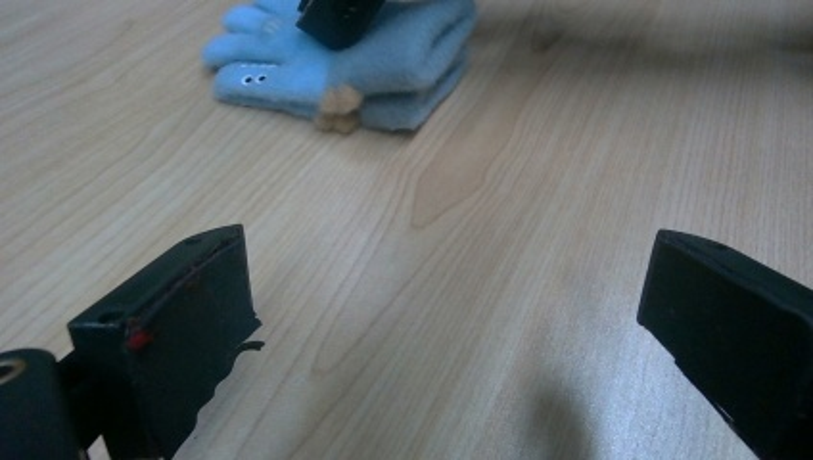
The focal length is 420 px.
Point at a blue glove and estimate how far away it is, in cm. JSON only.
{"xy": [376, 83], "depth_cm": 16.4}
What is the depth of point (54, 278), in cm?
14.0
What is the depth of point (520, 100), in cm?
19.0
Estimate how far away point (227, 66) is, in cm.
20.2
